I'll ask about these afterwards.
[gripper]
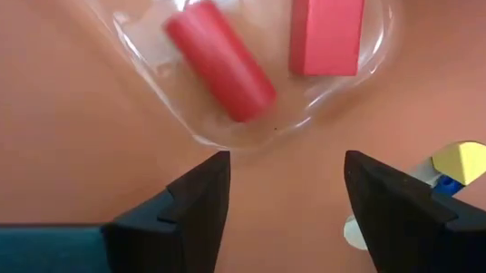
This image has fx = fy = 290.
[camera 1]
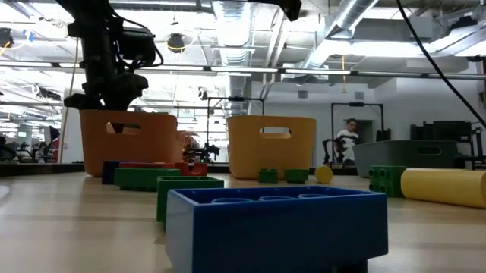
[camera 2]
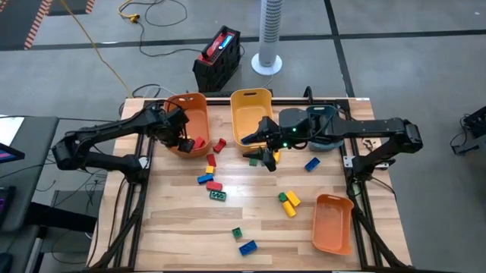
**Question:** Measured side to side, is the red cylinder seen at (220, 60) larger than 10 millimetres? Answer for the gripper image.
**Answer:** Yes

